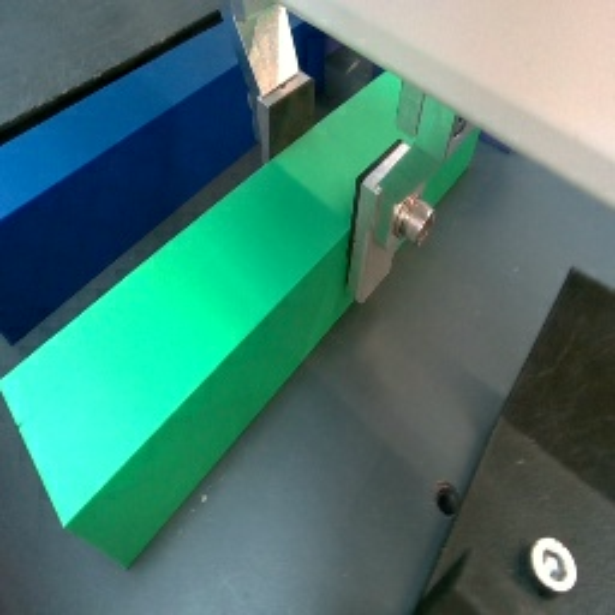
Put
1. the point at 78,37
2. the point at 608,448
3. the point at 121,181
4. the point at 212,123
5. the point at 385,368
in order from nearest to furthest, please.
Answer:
the point at 608,448 → the point at 385,368 → the point at 121,181 → the point at 212,123 → the point at 78,37

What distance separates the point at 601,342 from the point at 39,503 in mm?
172

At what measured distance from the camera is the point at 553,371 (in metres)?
0.111

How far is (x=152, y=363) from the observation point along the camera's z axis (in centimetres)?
10.7

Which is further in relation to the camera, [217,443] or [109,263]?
[109,263]

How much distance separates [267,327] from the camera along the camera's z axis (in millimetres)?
121

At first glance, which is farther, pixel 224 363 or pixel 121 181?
pixel 121 181

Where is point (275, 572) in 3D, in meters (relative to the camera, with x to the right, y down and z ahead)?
(-0.007, 0.056, 0.106)

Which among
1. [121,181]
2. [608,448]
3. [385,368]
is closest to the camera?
[608,448]

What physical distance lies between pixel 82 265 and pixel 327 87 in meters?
0.169

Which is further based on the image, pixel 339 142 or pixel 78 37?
pixel 78 37

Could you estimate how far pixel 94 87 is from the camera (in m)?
0.244

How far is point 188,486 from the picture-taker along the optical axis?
115 millimetres

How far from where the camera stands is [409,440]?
0.124m

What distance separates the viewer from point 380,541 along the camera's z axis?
10.9cm

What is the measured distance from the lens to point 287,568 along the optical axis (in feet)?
0.349

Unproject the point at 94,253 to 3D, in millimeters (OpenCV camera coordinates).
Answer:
(-89, -18, 162)

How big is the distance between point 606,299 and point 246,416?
0.365 feet

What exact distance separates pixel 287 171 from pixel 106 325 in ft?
0.257

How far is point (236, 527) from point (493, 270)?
12.8cm

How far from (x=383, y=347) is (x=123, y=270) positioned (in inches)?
4.55

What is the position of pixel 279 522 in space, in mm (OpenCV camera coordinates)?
(-6, 48, 113)

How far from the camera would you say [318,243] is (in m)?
0.132
